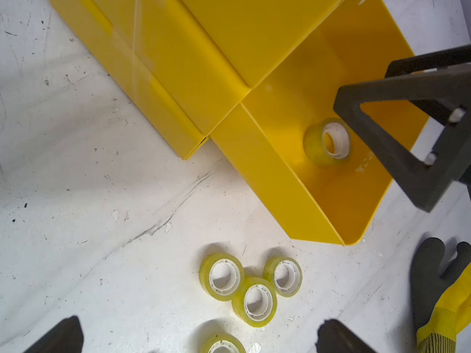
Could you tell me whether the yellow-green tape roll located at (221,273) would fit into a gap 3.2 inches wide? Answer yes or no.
Yes
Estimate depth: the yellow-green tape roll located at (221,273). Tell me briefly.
The depth of the yellow-green tape roll located at (221,273) is 11.0 inches.
